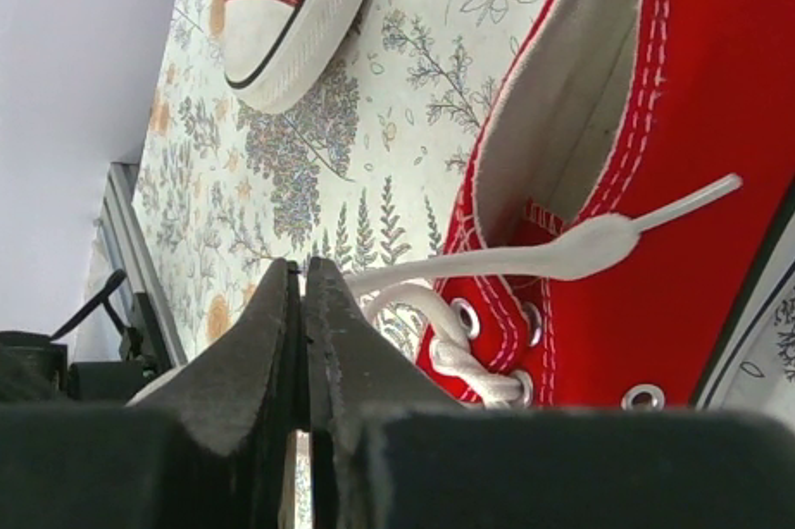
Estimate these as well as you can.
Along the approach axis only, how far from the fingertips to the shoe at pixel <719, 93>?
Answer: About 1.3 cm
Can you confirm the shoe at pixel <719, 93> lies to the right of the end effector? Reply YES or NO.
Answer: YES
